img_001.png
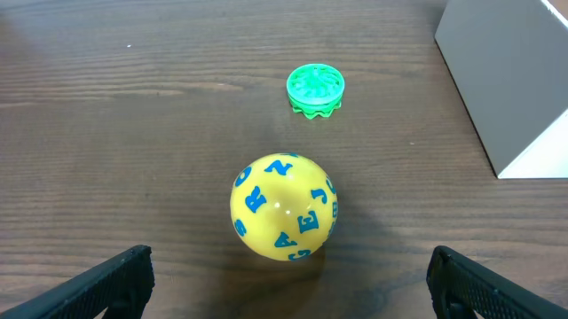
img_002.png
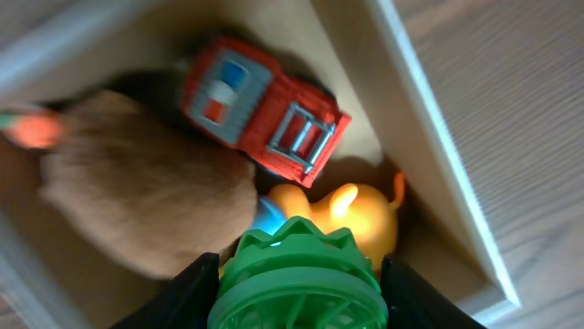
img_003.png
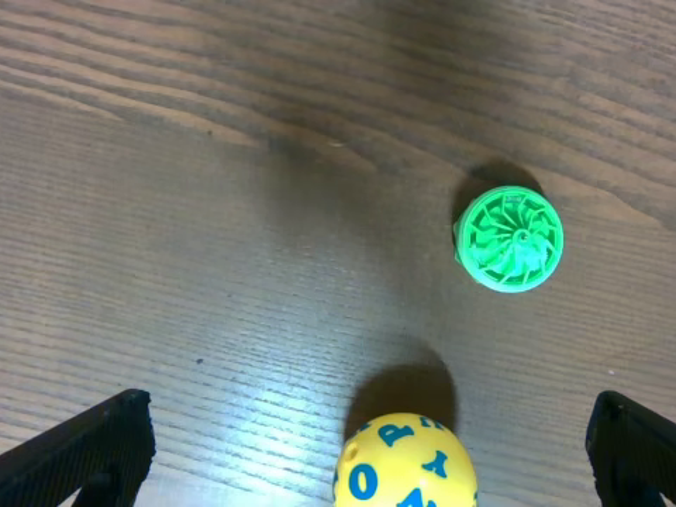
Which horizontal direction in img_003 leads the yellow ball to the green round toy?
right
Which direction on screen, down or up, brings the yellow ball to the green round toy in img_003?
up
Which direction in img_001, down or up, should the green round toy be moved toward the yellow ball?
down
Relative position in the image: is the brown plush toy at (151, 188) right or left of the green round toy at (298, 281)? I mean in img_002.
left
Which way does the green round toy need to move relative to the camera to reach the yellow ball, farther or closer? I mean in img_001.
closer
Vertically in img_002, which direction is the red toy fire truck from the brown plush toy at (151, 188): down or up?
up
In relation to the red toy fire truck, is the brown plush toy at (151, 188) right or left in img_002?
left
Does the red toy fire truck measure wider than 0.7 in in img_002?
yes
